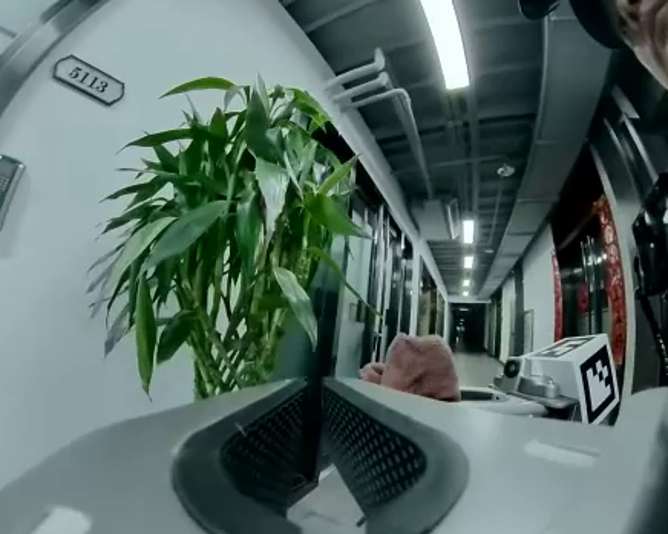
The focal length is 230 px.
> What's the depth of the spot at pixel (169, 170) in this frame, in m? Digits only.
0.40
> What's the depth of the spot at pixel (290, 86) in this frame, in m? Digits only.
1.20
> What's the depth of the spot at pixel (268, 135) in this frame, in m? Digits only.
0.35
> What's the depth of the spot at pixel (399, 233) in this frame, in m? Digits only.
3.01
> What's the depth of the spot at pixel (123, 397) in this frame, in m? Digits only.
0.49
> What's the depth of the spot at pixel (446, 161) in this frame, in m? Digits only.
2.60
